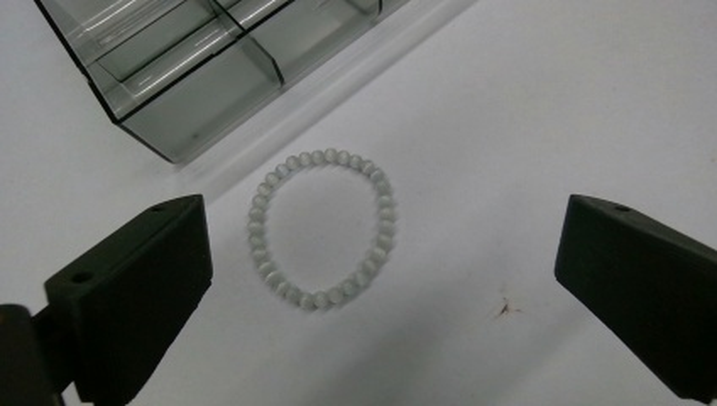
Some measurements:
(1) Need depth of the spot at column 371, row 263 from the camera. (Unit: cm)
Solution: Somewhere near 14.4 centimeters.
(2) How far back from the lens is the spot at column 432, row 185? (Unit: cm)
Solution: 15.4 centimeters from the camera.
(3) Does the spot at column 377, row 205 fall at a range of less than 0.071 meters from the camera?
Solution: no
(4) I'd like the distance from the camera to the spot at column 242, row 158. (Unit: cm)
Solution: It's about 16.8 centimeters away.
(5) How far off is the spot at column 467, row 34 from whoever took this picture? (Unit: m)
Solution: About 0.177 meters from the camera.
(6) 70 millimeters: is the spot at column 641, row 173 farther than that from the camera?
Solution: yes
